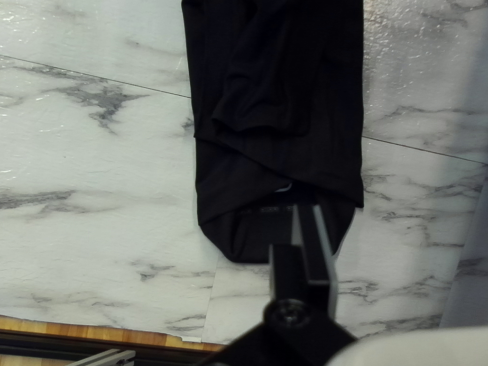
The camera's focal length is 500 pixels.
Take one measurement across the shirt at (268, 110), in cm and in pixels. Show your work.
Real size ≈ 18.8 cm
Opposite edges: (192, 110), (363, 110)
Apparent size = 363 - 192 = 171 px
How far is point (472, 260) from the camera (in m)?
0.64
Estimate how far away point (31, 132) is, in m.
0.51
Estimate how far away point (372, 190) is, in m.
0.59
